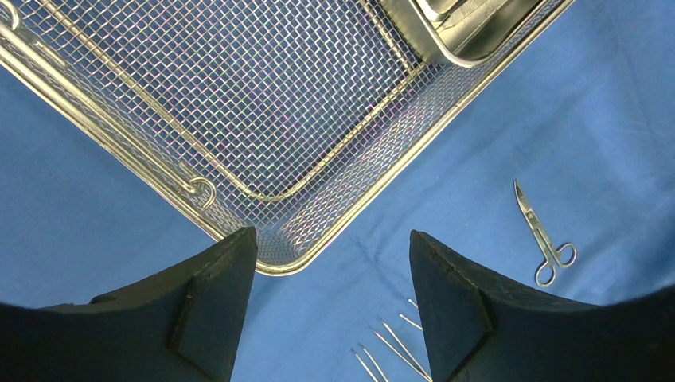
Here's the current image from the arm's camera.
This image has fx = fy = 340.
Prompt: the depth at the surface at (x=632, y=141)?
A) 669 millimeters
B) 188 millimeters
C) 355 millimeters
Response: C

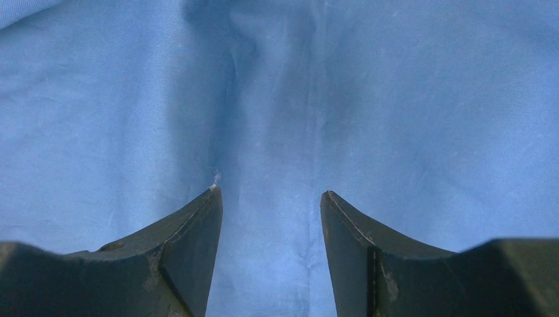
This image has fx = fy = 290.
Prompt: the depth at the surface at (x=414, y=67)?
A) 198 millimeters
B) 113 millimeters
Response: A

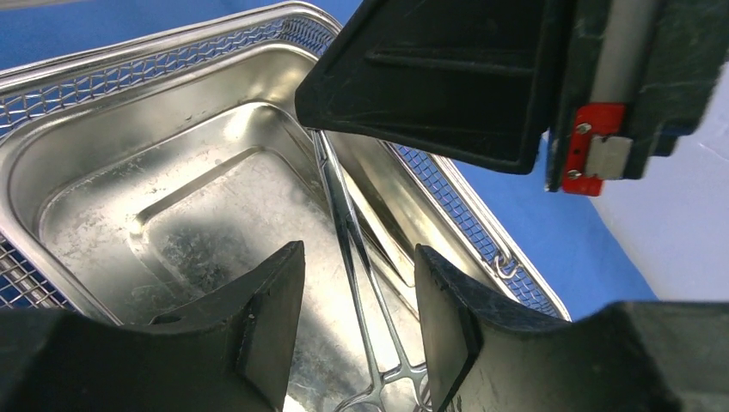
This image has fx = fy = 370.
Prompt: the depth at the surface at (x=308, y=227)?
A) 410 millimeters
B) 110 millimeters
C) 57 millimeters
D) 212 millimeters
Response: D

